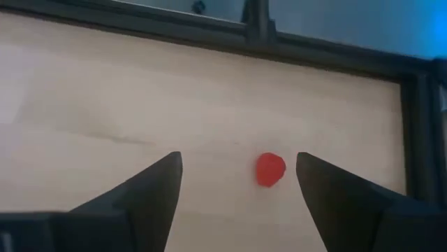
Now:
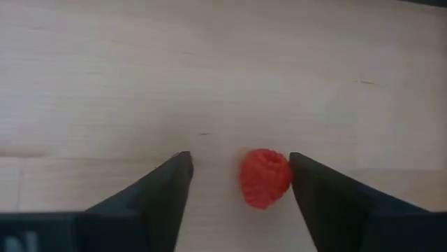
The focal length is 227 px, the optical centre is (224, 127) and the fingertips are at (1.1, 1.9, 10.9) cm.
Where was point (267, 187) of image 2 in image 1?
[271, 174]
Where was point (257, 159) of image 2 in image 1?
[266, 158]
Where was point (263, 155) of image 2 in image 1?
[269, 156]
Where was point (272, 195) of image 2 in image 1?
[274, 179]
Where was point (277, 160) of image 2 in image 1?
[277, 159]
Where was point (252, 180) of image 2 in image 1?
[262, 170]
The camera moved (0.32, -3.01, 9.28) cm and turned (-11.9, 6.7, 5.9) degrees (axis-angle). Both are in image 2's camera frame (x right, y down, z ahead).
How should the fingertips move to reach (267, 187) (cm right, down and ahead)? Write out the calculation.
Match in image 1: (271, 174)
Lens distortion: small
Corrected for the turn = (271, 174) rotated by (11.9, -6.7, -5.9) degrees = (245, 122)
Shift in y = 122 - 187 = -65 px
Pixels from centre = 122 - 127 = -5 px
Depth = (focal length * move down - pixels from centre * move ahead) / shift = (227 * (-3.01) - (-5) * 9.28) / (-65) = (-683.27 - (-46.4)) / (-65) = -636.87 / (-65) = 9.8 cm
Right of the camera = (x - centre x) * depth / focal length = (267 - 224) * 9.8 / 227 = 1.9 cm
Down from the camera = (y - centre y) * depth / focal length = (187 - 127) * 9.8 / 227 = 2.6 cm
Offset = (right, down, depth) - fingertips = (1.9, 2.6, 9.8) - (1.1, 1.9, 10.9) = (0.8, 0.7, -1.1) cm
Would closing now pinch that exact spot? yes
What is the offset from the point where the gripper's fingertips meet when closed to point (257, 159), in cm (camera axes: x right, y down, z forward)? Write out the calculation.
Match in image 1: (266, 158)
Lens distortion: small
Corrected for the turn = (266, 158) rotated by (11.9, -6.7, -5.9) degrees = (239, 108)
Shift in y = 108 - 159 = -51 px
Pixels from centre = 108 - 127 = -19 px
Depth = (focal length * move down - pixels from centre * move ahead) / shift = (227 * (-3.01) - (-19) * 9.28) / (-51) = (-683.27 - (-176.32)) / (-51) = -506.95 / (-51) = 9.9 cm
Right of the camera = (x - centre x) * depth / focal length = (257 - 224) * 9.9 / 227 = 1.4 cm
Down from the camera = (y - centre y) * depth / focal length = (159 - 127) * 9.9 / 227 = 1.4 cm
Offset = (right, down, depth) - fingertips = (1.4, 1.4, 9.9) - (1.1, 1.9, 10.9) = (0.3, -0.5, -1.0) cm
Would closing now pinch that exact spot? yes
